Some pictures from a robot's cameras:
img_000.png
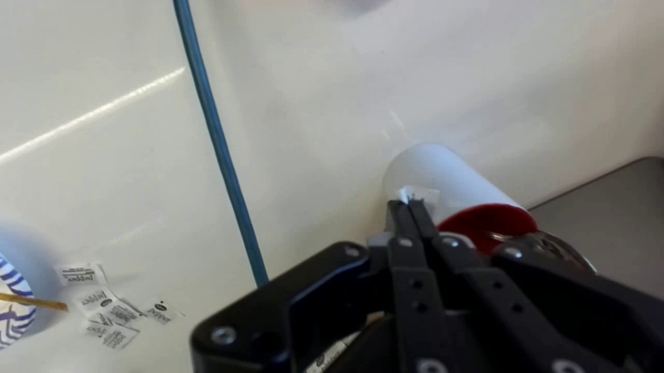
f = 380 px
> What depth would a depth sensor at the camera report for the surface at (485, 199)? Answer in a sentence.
The image puts the surface at (485, 199) at a depth of 24.2 cm.
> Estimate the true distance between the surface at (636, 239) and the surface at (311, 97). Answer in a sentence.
The distance from the surface at (636, 239) to the surface at (311, 97) is 30.1 cm.
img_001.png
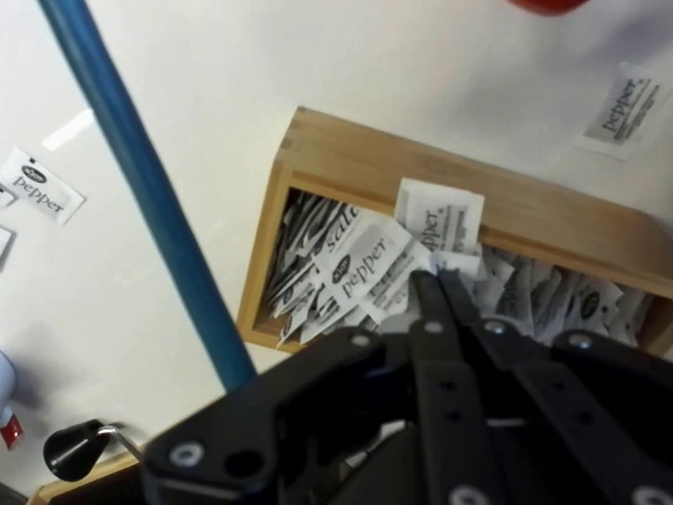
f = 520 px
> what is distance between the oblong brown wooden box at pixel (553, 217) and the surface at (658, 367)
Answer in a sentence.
The segment joining the oblong brown wooden box at pixel (553, 217) and the surface at (658, 367) has a length of 11.2 cm.
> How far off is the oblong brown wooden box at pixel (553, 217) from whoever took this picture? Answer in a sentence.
From the lens, the oblong brown wooden box at pixel (553, 217) is about 21.3 cm away.
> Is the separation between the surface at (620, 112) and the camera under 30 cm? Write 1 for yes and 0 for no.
1
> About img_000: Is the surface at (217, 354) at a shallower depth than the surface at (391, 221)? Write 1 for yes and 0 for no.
1
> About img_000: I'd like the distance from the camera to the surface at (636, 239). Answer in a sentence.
The distance from the camera to the surface at (636, 239) is 32.6 cm.
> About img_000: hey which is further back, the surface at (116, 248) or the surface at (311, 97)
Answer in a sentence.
Between the surface at (116, 248) and the surface at (311, 97), the greater distance from the camera belongs to the surface at (116, 248).
